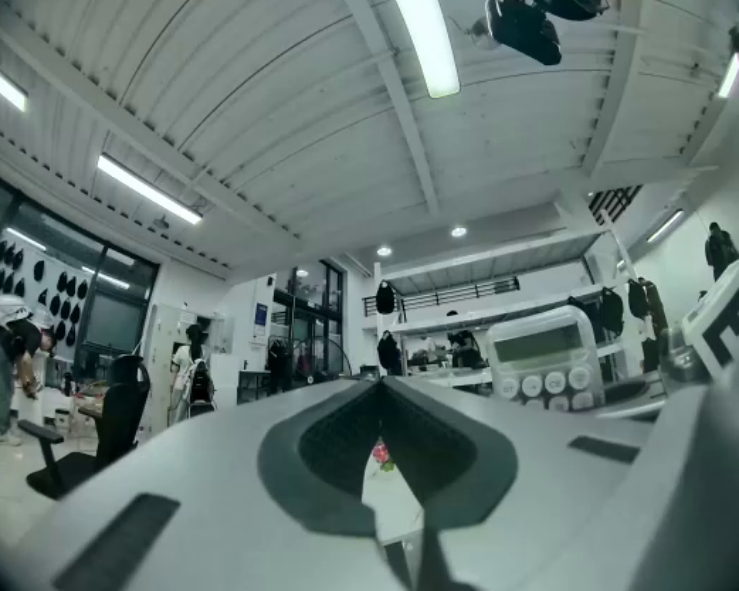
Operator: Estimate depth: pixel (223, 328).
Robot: 298 cm
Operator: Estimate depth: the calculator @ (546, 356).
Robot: 14 cm
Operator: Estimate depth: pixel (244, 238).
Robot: 281 cm
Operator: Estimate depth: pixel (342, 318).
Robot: 751 cm
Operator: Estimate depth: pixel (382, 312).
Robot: 164 cm
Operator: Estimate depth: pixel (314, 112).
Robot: 126 cm
